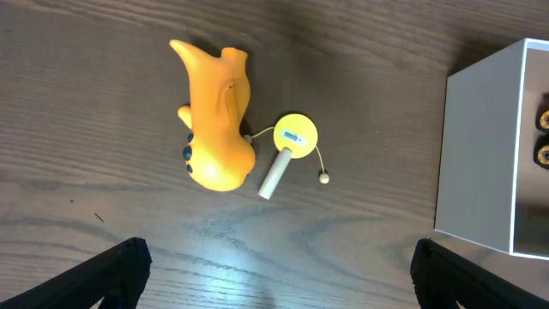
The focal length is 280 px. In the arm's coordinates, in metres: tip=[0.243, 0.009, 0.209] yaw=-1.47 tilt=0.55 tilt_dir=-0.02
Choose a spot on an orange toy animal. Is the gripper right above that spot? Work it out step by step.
Orange toy animal: pixel (218, 153)
Where the gripper would land: (260, 202)
Error right in the image ≈ -0.040 m
Error up in the image ≈ 0.049 m
Image right, in the arm's axes = (cos(yaw), sin(yaw)) = (cos(-1.47), sin(-1.47)) = (0.101, -0.995)
Image up, in the arm's axes = (-sin(yaw), cos(yaw)) = (0.995, 0.101)
Move = error right × image right + error up × image up = -0.040 × (0.101, -0.995) + 0.049 × (0.995, 0.101) = (0.045, 0.045) m
New position = tip + move = (0.243, 0.009) + (0.045, 0.045) = (0.288, 0.054) m
Length of the move = √(0.045² + 0.045²) = 0.064 m
Lined up (within 0.02 m)? 0.064 ≥ 0.02, so no
